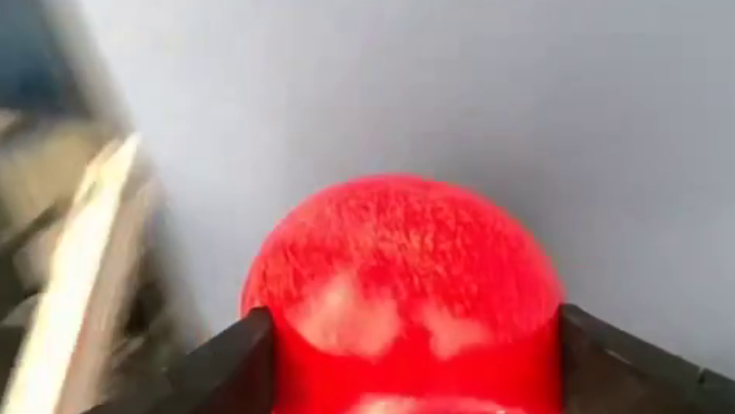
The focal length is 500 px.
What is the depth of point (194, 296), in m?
0.223
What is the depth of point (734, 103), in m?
0.109
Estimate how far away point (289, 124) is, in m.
0.163
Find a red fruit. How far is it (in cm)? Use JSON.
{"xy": [402, 281], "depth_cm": 9.4}
